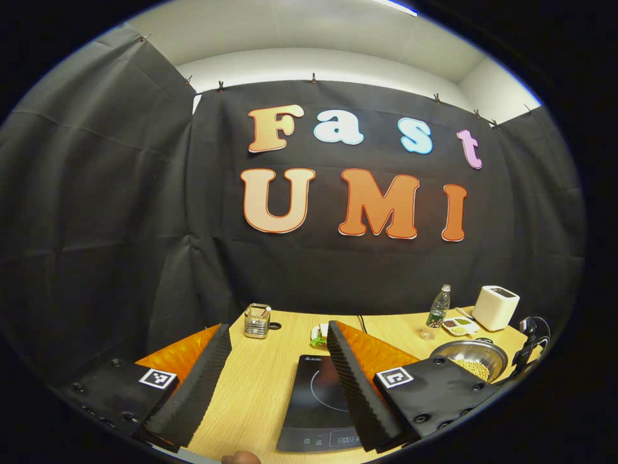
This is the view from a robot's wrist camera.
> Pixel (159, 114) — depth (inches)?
21.7 in
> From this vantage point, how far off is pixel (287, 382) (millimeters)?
348 mm
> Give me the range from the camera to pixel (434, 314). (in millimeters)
542 mm
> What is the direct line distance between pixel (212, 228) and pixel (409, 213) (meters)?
0.844 m
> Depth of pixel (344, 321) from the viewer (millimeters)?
709 mm
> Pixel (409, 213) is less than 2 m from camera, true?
Yes
